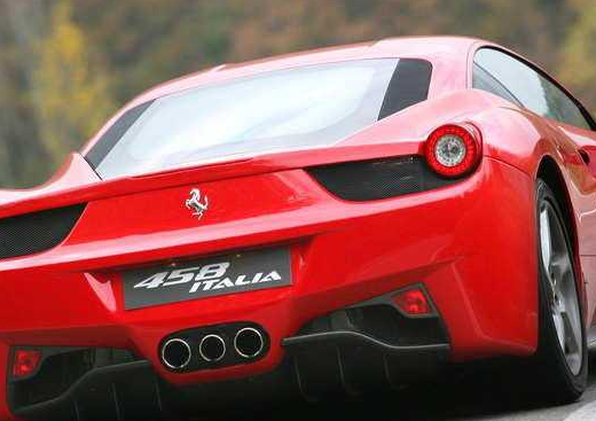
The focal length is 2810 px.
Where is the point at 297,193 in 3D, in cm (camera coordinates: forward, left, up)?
(834, 0, 5)

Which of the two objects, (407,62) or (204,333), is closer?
(204,333)

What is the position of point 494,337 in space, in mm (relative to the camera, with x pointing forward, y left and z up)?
(8420, -589, -381)

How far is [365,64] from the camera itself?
33.2ft

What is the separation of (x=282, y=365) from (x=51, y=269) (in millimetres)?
760

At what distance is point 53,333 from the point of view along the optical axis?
8.51 meters

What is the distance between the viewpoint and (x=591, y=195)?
10.3 meters

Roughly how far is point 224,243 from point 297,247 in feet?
0.71

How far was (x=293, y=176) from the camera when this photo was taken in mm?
8391

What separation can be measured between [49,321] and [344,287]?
934 mm

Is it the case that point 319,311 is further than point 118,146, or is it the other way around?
point 118,146

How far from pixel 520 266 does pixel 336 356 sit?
2.05 feet

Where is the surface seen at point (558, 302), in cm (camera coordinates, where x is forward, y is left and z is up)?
(928, -86, -30)

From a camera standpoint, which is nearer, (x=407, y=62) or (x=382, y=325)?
(x=382, y=325)

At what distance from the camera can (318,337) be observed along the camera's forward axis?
8234 mm

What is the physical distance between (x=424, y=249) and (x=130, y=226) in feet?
3.01

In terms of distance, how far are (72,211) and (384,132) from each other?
0.99 m

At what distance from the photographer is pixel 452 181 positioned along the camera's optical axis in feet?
27.5

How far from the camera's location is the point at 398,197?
8319mm

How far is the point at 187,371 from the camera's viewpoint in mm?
8439

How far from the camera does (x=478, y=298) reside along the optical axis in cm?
836
